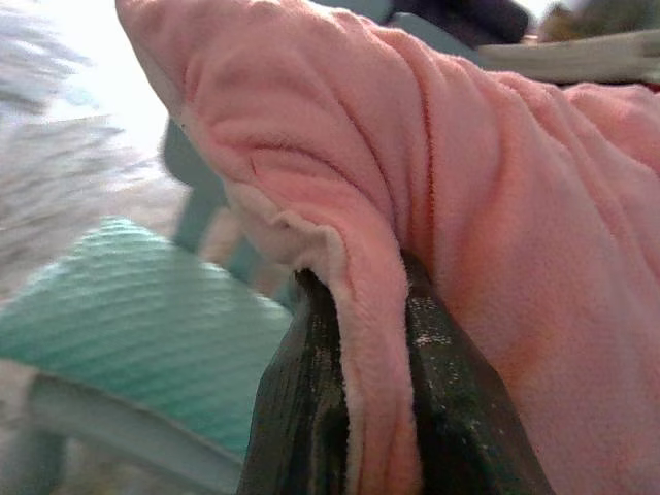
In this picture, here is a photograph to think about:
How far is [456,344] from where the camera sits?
2.39 inches

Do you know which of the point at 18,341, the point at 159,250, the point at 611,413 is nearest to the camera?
the point at 611,413

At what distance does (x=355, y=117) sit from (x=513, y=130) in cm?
4.4

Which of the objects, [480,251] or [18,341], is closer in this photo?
[480,251]

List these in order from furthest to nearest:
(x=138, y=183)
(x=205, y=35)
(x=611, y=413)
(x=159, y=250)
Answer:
(x=138, y=183), (x=159, y=250), (x=205, y=35), (x=611, y=413)

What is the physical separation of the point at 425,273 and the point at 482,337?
0.71 inches

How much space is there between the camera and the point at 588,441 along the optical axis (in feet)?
0.271

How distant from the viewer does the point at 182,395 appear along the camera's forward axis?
442mm

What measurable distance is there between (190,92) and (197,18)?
0.019 meters

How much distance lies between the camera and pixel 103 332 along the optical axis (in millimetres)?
433

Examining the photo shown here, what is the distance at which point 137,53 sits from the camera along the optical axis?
0.123 m

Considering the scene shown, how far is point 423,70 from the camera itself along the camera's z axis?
0.339 feet

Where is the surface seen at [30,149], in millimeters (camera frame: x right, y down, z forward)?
(-704, -235, 957)

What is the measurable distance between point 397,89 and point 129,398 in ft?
1.473

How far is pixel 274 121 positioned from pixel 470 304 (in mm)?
58

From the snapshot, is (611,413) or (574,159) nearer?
(611,413)

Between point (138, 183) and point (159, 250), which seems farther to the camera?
point (138, 183)

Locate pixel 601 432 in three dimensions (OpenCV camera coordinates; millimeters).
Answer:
(53, 36, 83)

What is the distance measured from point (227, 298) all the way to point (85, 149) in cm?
77.5

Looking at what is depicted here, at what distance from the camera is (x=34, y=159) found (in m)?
0.943

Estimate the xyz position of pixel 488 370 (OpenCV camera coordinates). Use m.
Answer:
(0.022, 0.018, 0.061)

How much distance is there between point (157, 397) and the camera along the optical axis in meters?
0.436

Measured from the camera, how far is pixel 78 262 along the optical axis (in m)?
0.474
